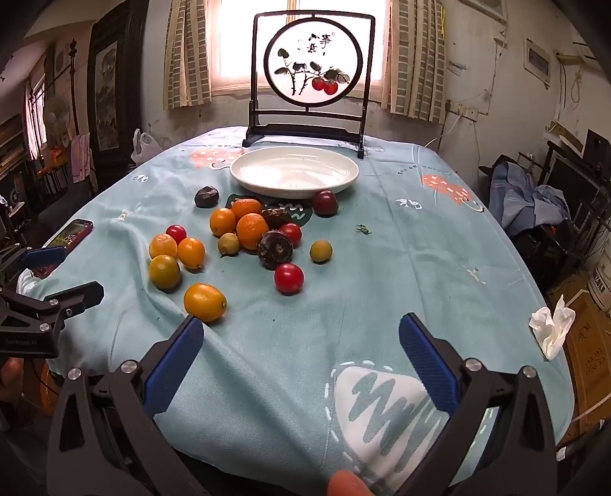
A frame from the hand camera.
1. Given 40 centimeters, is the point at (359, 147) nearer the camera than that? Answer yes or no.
No.
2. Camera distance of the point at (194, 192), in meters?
0.413 meters.
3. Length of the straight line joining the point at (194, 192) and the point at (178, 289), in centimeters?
24.5 centimeters.
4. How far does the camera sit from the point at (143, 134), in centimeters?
101.2 centimeters.
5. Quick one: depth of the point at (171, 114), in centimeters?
125.7 centimeters.
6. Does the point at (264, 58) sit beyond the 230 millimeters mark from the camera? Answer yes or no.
Yes.
